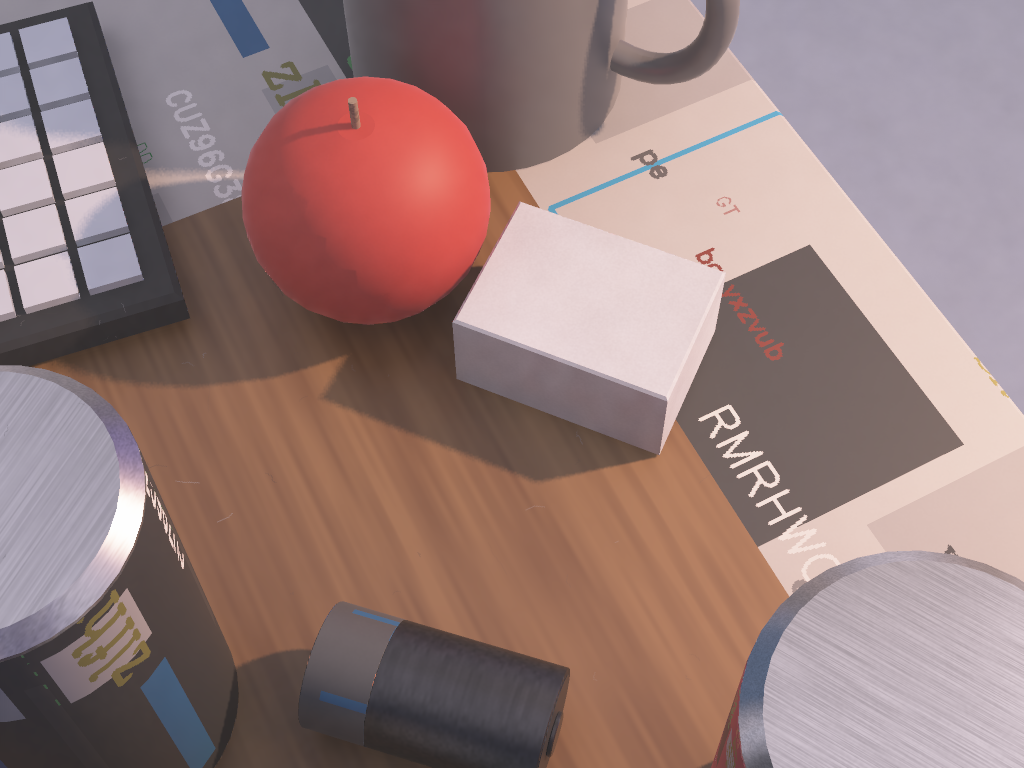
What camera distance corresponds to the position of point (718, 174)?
49.1cm

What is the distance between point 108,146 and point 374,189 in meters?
0.117

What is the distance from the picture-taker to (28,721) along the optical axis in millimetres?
309

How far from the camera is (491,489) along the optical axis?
1.419 ft

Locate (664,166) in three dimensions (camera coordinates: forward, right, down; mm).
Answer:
(493, 49, -70)

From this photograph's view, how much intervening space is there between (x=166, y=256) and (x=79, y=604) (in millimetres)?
192

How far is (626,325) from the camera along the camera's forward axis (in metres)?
0.423

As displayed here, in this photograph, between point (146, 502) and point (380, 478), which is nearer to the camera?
point (146, 502)

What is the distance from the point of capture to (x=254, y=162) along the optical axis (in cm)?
42.7

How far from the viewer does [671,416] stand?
16.98 inches

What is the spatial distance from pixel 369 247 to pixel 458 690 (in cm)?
12.2

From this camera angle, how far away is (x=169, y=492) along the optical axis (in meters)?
0.433

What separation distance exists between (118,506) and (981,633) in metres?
0.167

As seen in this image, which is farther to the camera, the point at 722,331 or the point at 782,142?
the point at 782,142

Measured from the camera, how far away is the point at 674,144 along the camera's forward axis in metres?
0.498

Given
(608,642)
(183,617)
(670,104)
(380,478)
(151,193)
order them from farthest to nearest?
(670,104) > (151,193) > (380,478) > (608,642) > (183,617)

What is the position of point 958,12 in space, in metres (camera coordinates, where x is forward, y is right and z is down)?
(1.735, 0.506, -0.421)

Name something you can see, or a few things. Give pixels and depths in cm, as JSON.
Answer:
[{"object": "battery", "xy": [430, 693], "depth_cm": 36.8}]
